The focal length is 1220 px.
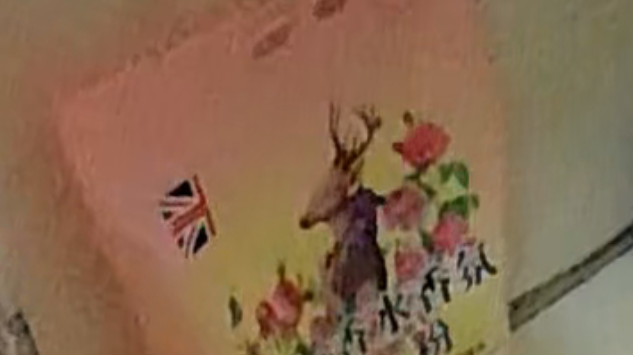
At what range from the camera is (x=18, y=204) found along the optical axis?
0.699 metres

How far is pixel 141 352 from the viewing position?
737 millimetres

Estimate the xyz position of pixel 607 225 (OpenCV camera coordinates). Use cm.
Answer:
(25.8, 4.4, 107.0)

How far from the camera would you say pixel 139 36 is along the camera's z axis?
554 millimetres

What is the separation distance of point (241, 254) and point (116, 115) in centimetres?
14.0

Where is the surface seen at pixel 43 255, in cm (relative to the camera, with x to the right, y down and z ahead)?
(-15.1, 4.3, 71.1)

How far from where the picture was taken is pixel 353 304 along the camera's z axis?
79.9 centimetres

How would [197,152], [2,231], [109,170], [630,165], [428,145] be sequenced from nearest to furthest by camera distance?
[109,170] → [2,231] → [428,145] → [197,152] → [630,165]

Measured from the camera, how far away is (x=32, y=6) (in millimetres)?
572

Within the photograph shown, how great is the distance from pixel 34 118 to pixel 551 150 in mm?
502

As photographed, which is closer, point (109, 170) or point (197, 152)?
point (109, 170)

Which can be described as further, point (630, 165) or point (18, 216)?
point (630, 165)

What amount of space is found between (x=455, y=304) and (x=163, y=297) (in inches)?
9.02

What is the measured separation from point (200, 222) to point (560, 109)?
410 mm

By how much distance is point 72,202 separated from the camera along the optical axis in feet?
2.202

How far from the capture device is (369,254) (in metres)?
0.802

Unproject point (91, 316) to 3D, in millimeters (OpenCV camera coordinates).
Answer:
(-128, 80, 731)

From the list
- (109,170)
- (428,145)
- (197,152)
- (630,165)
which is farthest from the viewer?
(630,165)

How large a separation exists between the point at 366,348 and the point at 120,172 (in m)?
0.237

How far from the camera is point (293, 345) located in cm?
74.6

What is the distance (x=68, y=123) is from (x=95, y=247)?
0.085 m

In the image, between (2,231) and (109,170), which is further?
(2,231)

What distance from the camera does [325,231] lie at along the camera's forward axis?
779mm
